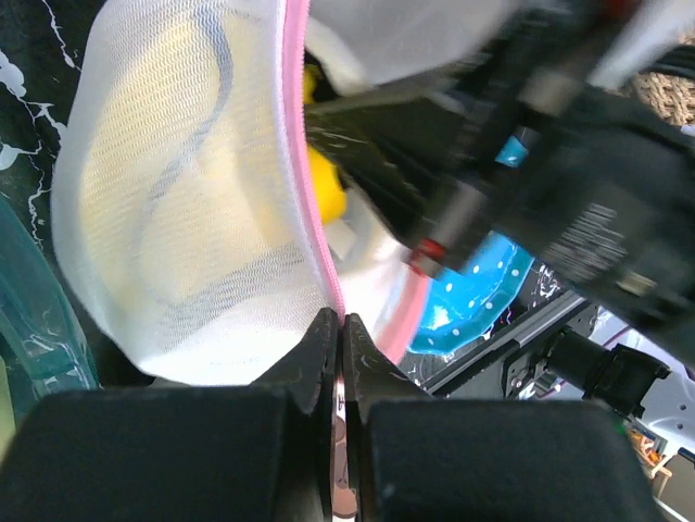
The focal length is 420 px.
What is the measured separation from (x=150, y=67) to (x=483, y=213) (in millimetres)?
136

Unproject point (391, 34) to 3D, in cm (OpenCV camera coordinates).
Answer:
(2.7, -14.5, 26.5)

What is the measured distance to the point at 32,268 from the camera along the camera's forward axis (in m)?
0.144

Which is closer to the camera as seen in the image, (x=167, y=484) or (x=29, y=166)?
(x=167, y=484)

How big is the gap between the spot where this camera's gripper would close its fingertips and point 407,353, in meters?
0.267

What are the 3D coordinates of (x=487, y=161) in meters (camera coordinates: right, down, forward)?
(0.044, -0.033, 0.136)

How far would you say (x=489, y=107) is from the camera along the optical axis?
0.412ft

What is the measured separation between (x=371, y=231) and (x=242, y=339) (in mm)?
84

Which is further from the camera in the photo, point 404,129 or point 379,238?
point 379,238

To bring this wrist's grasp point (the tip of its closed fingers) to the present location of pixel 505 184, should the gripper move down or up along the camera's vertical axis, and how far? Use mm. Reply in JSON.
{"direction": "up", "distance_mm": 44}

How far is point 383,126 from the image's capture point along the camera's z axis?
0.167 m

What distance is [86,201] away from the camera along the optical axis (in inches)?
6.95

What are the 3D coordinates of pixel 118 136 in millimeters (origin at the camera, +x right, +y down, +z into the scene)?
(-93, -52, 169)

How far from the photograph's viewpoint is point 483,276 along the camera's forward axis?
0.410 meters

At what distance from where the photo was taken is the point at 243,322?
0.175 metres

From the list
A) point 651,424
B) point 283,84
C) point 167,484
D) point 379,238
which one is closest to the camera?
point 167,484

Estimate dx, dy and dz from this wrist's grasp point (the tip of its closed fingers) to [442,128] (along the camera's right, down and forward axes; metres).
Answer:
(0.035, -0.067, 0.001)

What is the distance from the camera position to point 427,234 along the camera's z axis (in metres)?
0.156

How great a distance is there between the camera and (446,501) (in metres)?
0.030

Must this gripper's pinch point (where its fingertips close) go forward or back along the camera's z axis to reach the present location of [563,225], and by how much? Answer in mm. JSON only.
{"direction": "back", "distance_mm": 18}

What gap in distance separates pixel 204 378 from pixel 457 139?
0.143m

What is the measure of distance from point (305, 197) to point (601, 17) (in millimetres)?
98

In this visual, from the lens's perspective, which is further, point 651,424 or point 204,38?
point 651,424

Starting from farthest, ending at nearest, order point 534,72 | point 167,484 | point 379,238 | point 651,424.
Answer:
1. point 651,424
2. point 379,238
3. point 534,72
4. point 167,484

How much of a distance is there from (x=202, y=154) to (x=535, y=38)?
125 mm

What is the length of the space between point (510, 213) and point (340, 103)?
0.085m

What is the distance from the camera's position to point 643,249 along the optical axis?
123 mm
